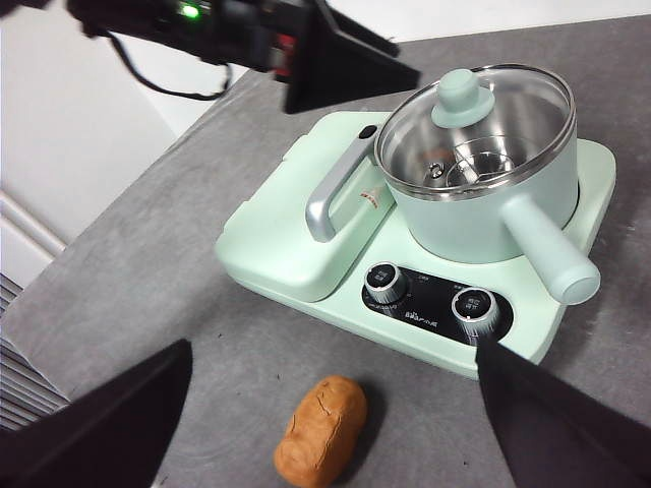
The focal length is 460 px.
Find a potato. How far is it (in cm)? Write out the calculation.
Pixel: (312, 452)
Endpoints: (292, 417), (353, 447)
Apparent size = sqrt((353 - 292)^2 + (447 - 417)^2) = 68 px
Actual size ≈ 5.5 cm
Depth = focal length * actual size / apparent size = 460 * 5.5 / 68 = 37.2 cm
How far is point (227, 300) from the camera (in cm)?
57.4
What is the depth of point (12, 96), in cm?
117.6
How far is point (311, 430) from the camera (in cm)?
36.3
